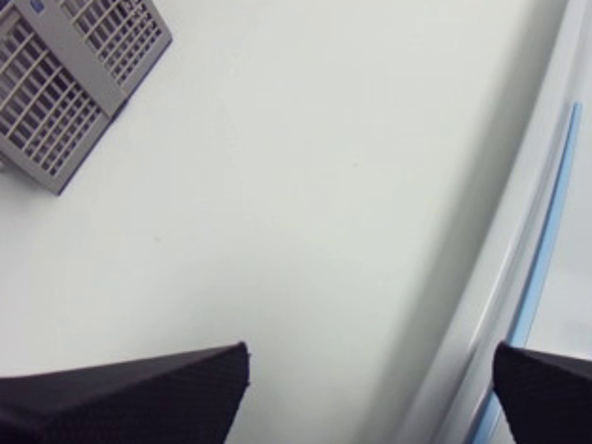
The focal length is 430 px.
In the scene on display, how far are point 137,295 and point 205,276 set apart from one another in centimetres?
4.1

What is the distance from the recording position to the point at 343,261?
18.1 cm

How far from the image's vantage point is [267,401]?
0.17 metres

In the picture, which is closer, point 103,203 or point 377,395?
point 377,395

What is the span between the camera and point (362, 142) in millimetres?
205

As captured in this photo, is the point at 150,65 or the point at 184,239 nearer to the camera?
the point at 184,239

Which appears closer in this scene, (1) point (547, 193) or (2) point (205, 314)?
(1) point (547, 193)

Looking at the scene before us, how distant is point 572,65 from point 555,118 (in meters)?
0.03

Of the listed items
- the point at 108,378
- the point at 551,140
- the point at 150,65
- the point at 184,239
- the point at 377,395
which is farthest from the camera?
the point at 150,65

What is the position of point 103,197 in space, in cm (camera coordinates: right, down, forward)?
(-11.9, -1.6, 24.6)

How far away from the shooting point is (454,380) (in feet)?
0.37

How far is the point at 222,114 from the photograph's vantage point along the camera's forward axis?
0.24 m

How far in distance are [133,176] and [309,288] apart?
0.438ft

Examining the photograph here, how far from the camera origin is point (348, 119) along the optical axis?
0.703 feet

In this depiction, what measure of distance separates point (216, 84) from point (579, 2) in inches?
8.18

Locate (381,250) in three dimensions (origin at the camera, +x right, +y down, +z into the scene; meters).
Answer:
(0.036, 0.012, 0.178)

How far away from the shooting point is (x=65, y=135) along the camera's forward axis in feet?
0.82

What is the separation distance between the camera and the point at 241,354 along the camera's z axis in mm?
109

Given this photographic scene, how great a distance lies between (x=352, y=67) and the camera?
231 mm

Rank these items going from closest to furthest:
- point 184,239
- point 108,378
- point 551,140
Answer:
point 108,378 → point 551,140 → point 184,239

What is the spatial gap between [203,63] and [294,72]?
7.2 centimetres

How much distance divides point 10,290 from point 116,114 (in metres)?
0.14

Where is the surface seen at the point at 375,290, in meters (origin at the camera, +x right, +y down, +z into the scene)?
(0.032, 0.028, 0.172)
